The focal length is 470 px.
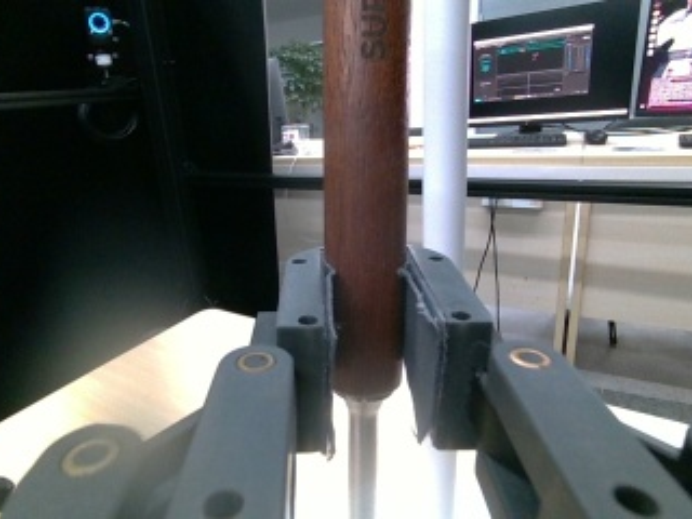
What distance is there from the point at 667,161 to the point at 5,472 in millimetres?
1450

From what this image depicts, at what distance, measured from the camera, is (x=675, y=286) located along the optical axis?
132.1 cm

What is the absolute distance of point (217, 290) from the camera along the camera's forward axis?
5.497 ft

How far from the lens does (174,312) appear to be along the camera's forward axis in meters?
1.730

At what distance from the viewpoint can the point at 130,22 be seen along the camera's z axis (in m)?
1.381

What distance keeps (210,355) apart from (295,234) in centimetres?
127.1

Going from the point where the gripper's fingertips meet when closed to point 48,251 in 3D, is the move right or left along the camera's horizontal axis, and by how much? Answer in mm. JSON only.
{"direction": "left", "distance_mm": 877}

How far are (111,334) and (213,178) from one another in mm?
635

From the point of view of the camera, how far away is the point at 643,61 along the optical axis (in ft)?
4.664

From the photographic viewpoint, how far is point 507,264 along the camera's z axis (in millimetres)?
1515

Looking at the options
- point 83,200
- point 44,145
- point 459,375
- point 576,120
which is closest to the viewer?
point 459,375

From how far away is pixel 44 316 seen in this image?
1.337m

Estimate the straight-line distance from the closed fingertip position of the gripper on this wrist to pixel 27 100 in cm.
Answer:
144.0

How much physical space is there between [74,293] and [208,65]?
81.5 cm

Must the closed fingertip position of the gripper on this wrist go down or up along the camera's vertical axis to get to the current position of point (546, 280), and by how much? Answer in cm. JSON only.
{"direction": "down", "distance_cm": 5.7}

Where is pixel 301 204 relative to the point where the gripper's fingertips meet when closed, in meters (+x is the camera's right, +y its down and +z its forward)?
(-0.177, -0.221, 1.709)

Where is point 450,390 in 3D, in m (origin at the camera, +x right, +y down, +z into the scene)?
(0.017, 0.021, 0.077)

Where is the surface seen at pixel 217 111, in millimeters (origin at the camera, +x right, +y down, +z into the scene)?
(-404, -464, 1449)

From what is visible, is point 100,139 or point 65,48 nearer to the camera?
point 65,48

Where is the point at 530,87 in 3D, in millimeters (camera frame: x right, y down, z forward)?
(624, -583, 1621)

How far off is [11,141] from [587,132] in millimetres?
1734

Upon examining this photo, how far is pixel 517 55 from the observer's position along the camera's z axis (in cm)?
160.5

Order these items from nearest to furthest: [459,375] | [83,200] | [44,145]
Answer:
1. [459,375]
2. [44,145]
3. [83,200]

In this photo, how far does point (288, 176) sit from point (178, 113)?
0.469 metres

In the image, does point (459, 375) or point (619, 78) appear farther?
point (619, 78)

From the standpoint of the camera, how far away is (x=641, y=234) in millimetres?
1323

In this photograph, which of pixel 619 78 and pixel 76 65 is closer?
pixel 76 65
